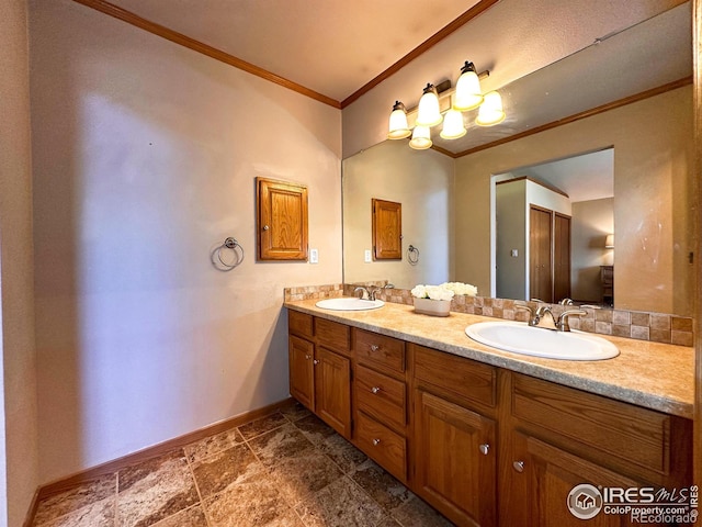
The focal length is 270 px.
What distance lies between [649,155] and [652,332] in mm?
663

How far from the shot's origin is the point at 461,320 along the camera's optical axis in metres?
1.42

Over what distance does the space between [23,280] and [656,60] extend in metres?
2.62

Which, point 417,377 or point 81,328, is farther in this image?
point 81,328

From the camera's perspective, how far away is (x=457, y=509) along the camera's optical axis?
1029 millimetres

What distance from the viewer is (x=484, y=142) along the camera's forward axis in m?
1.54

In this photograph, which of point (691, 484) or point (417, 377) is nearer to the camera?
point (691, 484)

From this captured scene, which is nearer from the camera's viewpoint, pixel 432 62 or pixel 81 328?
pixel 81 328

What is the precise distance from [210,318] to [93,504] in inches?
37.1

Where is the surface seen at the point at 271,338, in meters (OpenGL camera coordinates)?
(-0.58, -0.55, -1.99)

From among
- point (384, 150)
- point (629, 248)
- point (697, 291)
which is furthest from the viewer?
point (384, 150)

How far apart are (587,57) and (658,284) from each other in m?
0.96

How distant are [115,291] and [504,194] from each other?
2.16m

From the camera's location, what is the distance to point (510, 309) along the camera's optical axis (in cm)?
141

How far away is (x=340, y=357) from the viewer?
1558 mm

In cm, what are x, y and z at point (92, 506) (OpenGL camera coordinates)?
(-119, -111, -126)

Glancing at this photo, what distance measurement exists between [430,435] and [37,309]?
1.86 metres

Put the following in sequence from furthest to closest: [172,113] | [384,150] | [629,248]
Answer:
[384,150], [172,113], [629,248]

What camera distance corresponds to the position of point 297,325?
6.35ft

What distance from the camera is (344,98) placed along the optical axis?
7.47ft

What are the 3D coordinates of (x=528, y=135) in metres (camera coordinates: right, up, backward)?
(0.88, 0.64, -1.37)

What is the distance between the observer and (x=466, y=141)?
1607 mm

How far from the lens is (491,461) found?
926mm
